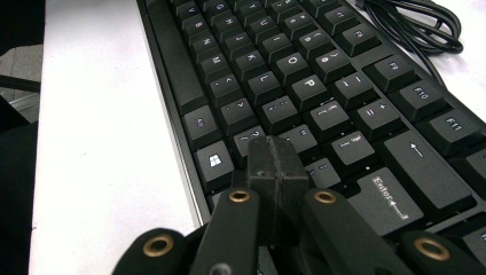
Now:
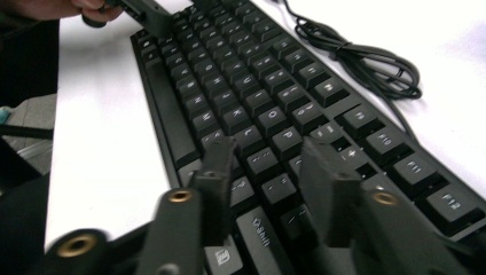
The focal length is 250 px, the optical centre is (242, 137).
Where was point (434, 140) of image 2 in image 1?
[471, 100]
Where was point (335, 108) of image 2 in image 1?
[364, 57]
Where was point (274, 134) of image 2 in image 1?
[293, 82]
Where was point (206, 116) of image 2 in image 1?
[217, 59]
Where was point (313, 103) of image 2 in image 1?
[339, 51]
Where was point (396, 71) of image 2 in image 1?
[433, 23]
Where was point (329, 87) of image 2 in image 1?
[359, 34]
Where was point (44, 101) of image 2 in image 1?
[32, 51]
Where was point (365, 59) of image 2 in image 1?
[398, 7]
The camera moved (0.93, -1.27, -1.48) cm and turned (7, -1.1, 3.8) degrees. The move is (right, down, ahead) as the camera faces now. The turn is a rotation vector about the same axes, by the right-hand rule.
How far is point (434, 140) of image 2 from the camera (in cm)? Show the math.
In image 1: (471, 100)
Lens distortion: small
With the camera's turn undone = (471, 100) rotated by (-7, 1.1, -3.8) degrees = (475, 115)
Shift in x = 475 - 434 = 41 px
Pixels from centre = 475 - 242 = 233 px
Depth = (focal length × move right - pixels from centre × move ahead) / shift = (250 × 0.93 - 233 × (-1.48)) / 41 = (232.5 - (-344.84)) / 41 = 577.34 / 41 = 14.1 cm
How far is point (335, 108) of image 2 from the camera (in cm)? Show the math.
In image 1: (364, 57)
Lens distortion: small
With the camera's turn undone = (364, 57) rotated by (-7, 1.1, -3.8) degrees = (361, 81)
Shift in y = 81 - 108 = -27 px
Pixels from centre = 81 - 137 = -56 px
Depth = (focal length × move down - pixels from centre × move ahead) / shift = (250 × (-1.27) - (-56) × (-1.48)) / (-27) = (-317.5 - 82.88) / (-27) = -400.38 / (-27) = 14.8 cm
